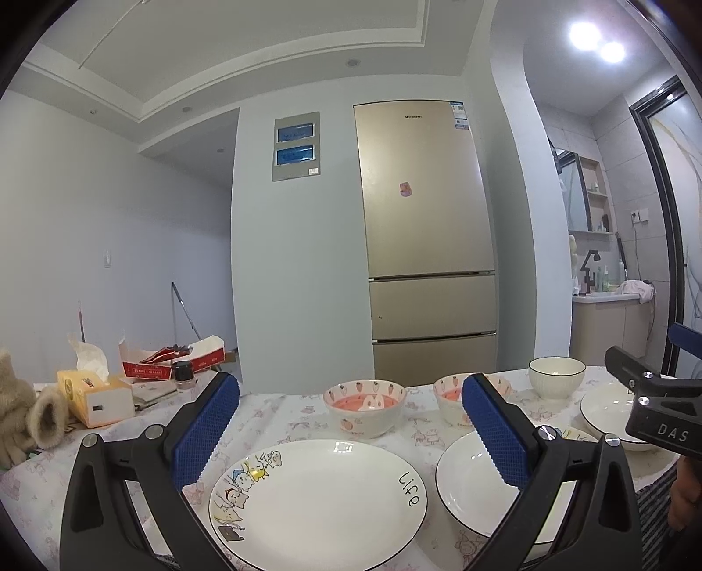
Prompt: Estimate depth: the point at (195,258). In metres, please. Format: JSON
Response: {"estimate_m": 2.79}

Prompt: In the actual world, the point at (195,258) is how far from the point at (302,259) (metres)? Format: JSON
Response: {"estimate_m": 1.99}

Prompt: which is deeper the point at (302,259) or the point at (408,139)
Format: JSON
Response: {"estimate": "point at (302,259)"}

